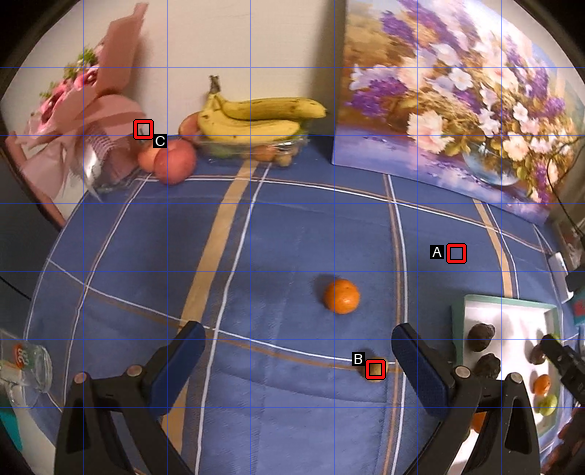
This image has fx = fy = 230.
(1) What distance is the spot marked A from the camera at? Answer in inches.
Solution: 10.3 inches
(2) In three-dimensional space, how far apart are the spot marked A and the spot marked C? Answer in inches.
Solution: 26.1 inches
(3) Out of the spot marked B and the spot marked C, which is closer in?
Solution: the spot marked B
